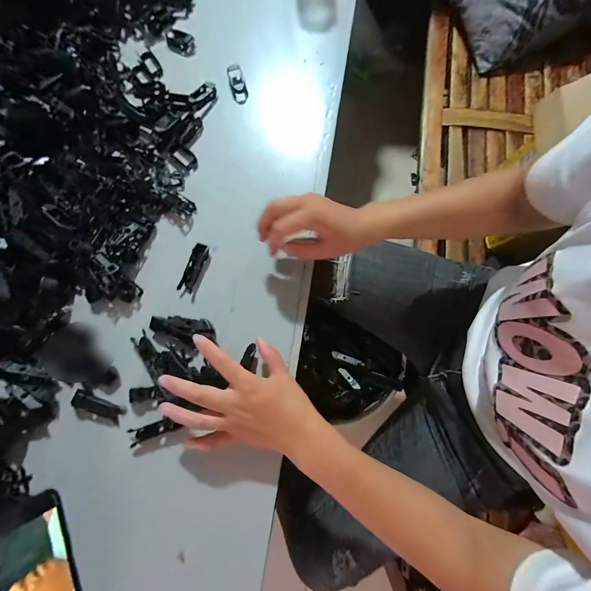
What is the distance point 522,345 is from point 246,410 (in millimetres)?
263

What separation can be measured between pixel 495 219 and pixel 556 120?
249mm

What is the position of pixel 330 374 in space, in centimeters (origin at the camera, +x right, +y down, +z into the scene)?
(6.8, 15.4, 56.1)

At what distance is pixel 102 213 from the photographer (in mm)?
391

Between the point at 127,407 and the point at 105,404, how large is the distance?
2.8 centimetres

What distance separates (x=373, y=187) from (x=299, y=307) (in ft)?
3.05

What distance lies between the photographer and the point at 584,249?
0.21m

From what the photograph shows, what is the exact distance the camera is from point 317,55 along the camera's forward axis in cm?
44.8

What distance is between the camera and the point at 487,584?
0.777ft

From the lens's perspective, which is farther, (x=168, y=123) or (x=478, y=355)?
(x=168, y=123)

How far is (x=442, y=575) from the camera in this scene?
0.25 m

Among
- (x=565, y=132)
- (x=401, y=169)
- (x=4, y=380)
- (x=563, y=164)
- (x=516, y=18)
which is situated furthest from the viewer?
(x=401, y=169)

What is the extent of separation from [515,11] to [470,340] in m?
0.78

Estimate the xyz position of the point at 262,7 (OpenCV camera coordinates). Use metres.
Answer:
(-0.056, -0.486, 0.485)

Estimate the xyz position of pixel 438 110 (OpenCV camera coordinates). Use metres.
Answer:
(0.348, -0.452, 0.700)

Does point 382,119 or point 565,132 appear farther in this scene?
point 382,119

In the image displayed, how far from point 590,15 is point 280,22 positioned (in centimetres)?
69.6

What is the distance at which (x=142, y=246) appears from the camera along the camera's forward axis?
39.4 centimetres

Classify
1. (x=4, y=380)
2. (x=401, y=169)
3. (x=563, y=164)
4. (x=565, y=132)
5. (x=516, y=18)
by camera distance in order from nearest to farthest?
(x=563, y=164)
(x=4, y=380)
(x=565, y=132)
(x=516, y=18)
(x=401, y=169)

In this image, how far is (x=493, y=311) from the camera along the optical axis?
362 millimetres

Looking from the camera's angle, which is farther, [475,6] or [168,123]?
[475,6]

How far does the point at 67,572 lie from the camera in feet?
1.04

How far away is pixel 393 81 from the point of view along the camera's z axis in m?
1.02
